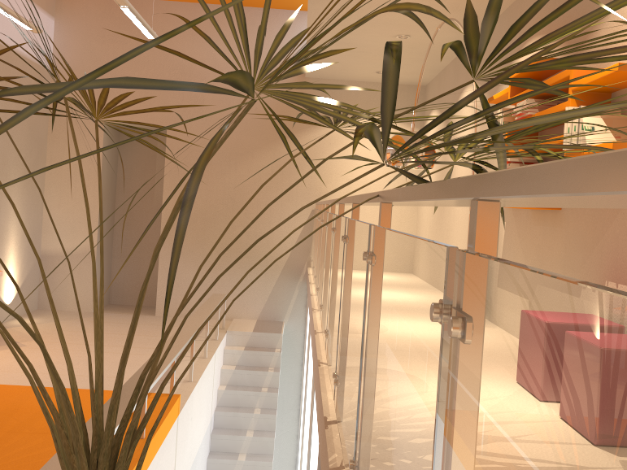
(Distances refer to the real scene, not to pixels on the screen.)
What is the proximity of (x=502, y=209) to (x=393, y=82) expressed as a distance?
770 mm

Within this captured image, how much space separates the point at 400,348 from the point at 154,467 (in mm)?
3848

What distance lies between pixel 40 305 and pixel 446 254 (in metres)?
9.87

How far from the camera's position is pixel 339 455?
2.49 metres

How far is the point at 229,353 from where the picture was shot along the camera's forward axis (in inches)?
347

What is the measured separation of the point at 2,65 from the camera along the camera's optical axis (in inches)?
324

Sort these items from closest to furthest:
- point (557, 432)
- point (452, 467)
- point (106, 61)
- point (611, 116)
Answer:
point (557, 432)
point (452, 467)
point (611, 116)
point (106, 61)

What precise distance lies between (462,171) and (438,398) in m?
6.58

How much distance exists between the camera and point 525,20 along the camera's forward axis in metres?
1.23

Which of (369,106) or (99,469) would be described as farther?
(369,106)

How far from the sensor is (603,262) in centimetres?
379

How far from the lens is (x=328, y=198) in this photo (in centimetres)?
991

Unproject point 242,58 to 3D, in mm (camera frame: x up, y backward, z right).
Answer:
(576, -2339, -230)

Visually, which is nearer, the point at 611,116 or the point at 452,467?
the point at 452,467

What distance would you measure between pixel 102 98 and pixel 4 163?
6.48 meters

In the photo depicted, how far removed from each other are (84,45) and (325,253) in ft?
21.5

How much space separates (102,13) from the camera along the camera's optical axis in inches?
384

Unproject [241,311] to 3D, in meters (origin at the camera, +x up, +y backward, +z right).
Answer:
(-1.04, -9.96, -0.99)

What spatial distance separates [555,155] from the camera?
6.10 feet

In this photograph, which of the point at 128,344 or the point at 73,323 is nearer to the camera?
the point at 128,344

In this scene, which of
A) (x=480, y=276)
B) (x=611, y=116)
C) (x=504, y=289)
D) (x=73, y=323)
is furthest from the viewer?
(x=73, y=323)

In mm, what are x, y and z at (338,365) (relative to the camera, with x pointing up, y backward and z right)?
(-492, -2733, 96)

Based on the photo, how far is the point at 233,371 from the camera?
860 cm
